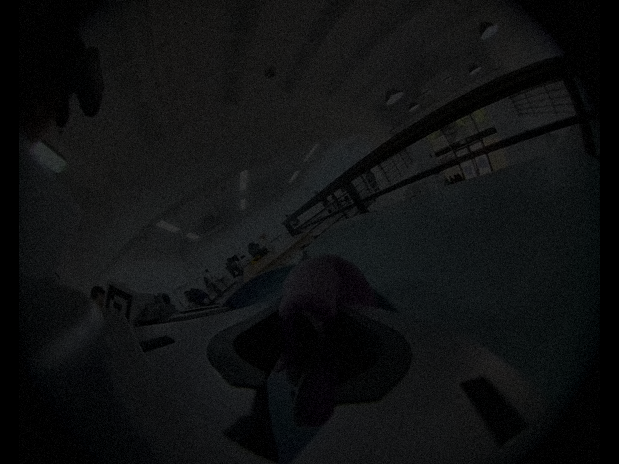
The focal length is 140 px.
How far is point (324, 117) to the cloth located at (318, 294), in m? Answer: 4.31 m
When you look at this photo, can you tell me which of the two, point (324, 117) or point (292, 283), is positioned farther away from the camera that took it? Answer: Point (324, 117)
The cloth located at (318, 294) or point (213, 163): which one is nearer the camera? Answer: The cloth located at (318, 294)
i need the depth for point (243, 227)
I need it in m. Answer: 5.54 m
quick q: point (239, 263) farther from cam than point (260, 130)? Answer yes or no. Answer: Yes
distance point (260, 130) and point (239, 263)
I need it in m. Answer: 4.56 m
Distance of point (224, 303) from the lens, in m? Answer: 0.16 m
